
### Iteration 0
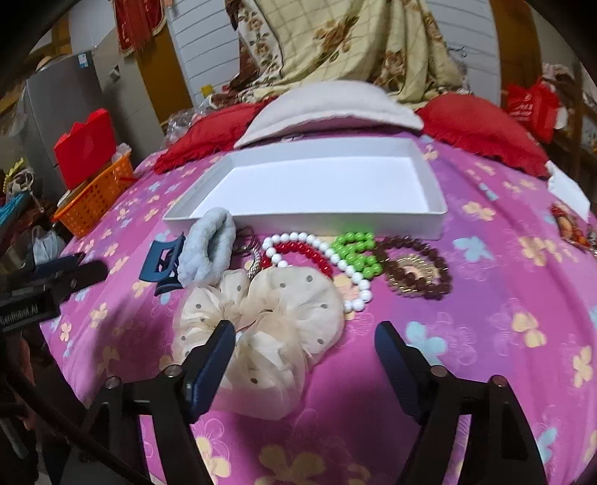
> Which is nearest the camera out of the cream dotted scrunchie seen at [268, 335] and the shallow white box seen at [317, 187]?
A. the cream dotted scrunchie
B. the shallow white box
A.
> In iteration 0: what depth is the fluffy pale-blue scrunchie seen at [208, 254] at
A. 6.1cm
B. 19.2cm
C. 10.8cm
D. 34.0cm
B.
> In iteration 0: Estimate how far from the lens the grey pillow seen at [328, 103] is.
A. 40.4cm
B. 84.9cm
A.

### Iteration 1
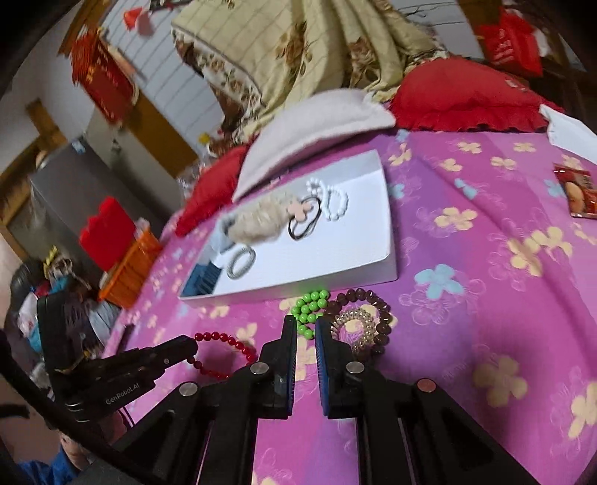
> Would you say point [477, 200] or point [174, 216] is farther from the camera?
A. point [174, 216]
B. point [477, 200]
A.
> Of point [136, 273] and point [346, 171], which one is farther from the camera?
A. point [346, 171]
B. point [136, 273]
B.
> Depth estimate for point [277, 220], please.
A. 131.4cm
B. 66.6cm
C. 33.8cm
C.
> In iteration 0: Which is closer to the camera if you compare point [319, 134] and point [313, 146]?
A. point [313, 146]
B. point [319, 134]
A.

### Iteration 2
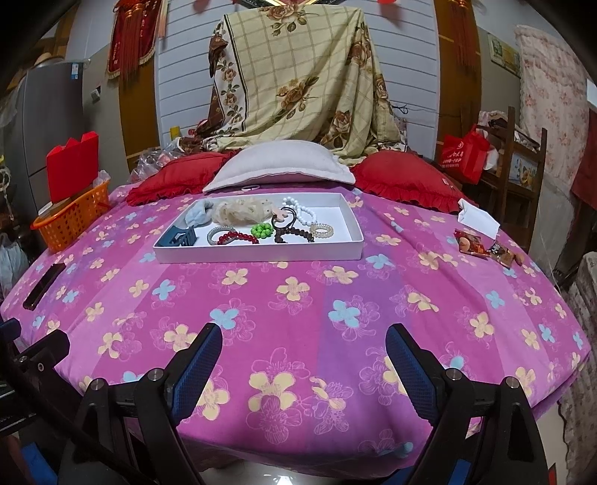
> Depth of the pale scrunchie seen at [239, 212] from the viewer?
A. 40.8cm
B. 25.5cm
A.
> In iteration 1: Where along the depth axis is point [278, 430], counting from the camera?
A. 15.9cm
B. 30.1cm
A.
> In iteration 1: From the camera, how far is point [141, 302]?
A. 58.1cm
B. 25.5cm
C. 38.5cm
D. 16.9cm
A.
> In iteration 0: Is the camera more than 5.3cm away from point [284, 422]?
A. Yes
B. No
A.
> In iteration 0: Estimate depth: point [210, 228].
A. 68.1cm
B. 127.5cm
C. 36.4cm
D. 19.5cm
D.
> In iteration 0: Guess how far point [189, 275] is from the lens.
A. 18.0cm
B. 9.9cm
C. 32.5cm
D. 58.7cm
A.
